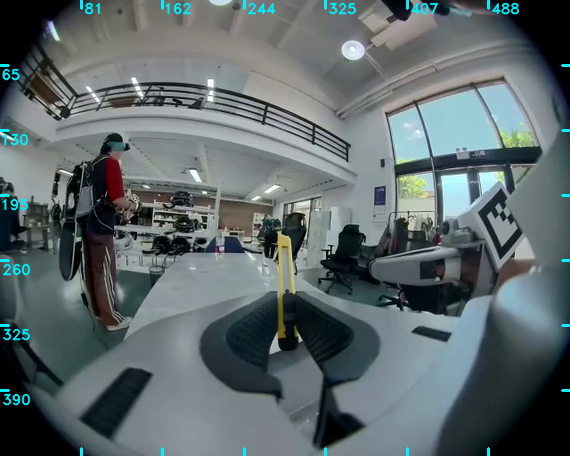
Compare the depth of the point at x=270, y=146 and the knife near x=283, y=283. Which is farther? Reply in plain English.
The point at x=270, y=146 is farther.
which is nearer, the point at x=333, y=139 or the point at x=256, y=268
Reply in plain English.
The point at x=256, y=268 is nearer the lens.
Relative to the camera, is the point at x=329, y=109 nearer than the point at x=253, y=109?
no
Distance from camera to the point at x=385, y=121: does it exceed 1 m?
yes
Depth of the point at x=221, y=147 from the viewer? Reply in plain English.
I'd say 2.24 m.
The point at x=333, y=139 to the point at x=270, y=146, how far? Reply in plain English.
Estimated: 2.05 m.
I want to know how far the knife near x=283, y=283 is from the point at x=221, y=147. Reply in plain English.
They're about 2.93 m apart.
